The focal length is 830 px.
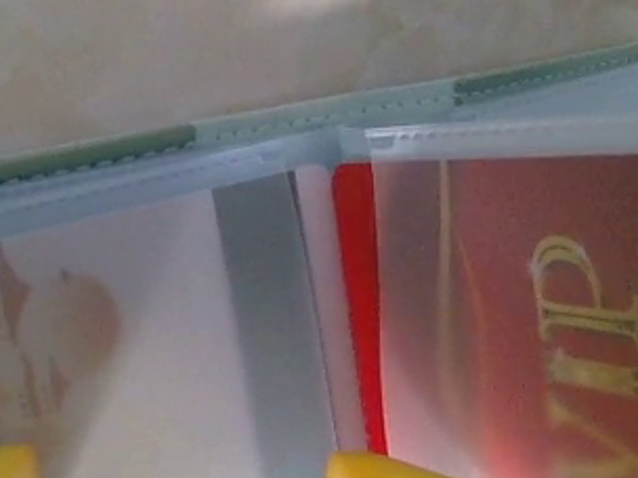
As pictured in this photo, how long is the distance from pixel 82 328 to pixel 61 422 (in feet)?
0.037

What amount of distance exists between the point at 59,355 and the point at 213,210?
0.025 m

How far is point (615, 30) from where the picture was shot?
15.6 centimetres

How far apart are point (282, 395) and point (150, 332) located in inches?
0.85

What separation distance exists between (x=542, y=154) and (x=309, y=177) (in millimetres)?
30

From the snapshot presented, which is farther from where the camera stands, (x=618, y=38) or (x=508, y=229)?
(x=618, y=38)

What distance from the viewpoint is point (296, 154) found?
108mm

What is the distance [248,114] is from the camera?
0.112 m

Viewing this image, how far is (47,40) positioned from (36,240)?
2.5 cm

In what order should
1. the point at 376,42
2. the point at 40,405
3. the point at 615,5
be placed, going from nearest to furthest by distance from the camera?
the point at 40,405 < the point at 376,42 < the point at 615,5

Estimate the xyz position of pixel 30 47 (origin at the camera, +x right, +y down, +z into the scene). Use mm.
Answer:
(-34, -23, 94)

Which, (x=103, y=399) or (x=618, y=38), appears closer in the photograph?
(x=103, y=399)

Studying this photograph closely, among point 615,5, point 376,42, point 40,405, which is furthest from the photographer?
point 615,5

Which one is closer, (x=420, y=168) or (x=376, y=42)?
(x=420, y=168)

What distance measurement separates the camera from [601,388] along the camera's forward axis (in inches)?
3.57

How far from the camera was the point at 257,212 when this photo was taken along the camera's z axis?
0.105m

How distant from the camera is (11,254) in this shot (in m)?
0.087

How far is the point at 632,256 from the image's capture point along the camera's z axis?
0.085 metres

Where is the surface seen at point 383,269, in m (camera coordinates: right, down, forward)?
(0.008, 0.004, 0.110)

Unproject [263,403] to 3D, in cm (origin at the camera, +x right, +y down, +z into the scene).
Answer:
(-0.7, 2.1, 10.9)

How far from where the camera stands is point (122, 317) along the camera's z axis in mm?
96

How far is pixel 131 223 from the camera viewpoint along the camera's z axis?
0.095m
